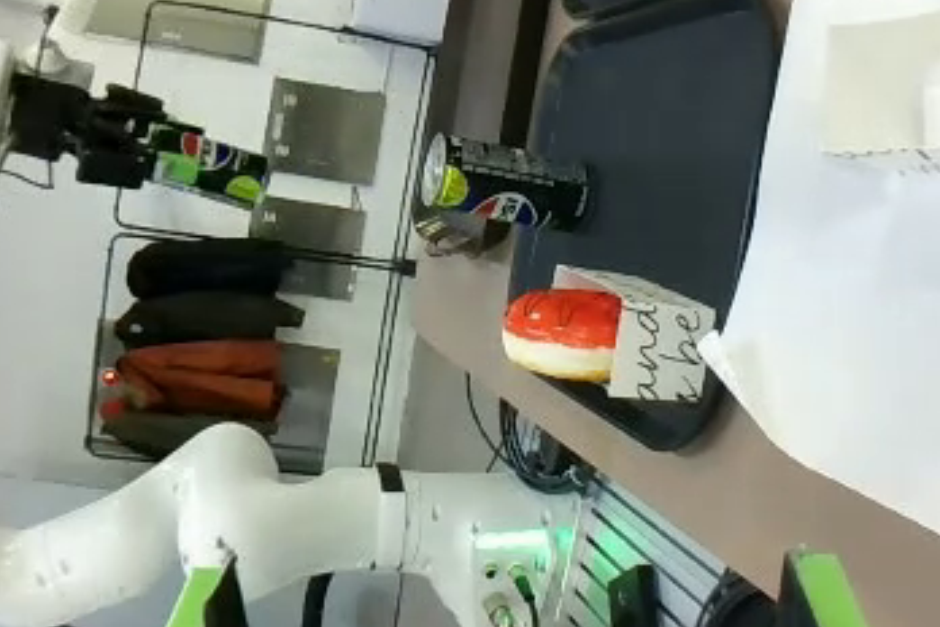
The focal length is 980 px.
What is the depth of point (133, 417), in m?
4.219
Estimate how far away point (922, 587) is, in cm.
34.7
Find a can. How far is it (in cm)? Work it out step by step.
Pixel: (495, 182)
Endpoints: (498, 219), (513, 147)
Size in pixels = √((513 − 498)² + (219 − 147)²) = 74 px
Real size ≈ 5.5 cm
Depth = focal length × real size ÷ size in pixels = 980 × 5.5 ÷ 74 = 72.8 cm
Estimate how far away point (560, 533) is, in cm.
100.1
